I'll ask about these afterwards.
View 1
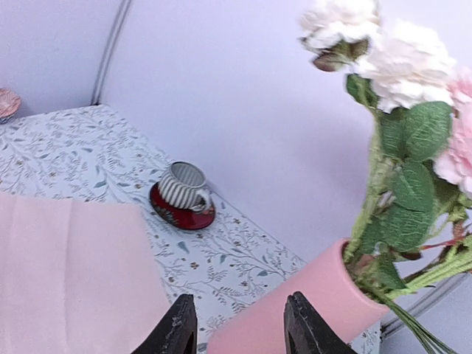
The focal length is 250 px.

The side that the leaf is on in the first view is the right.
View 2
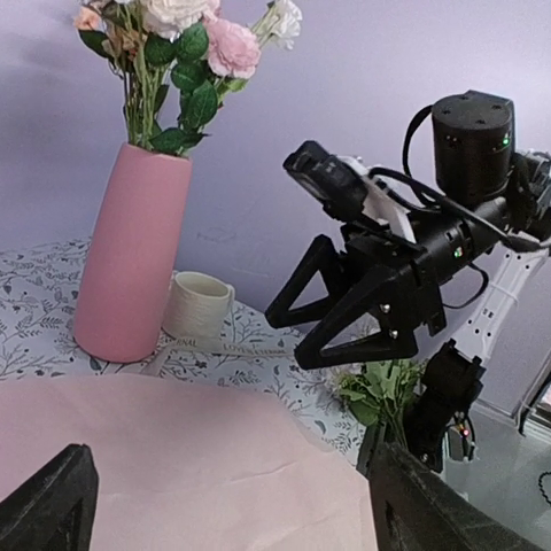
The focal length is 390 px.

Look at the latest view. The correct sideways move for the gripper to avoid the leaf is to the right.
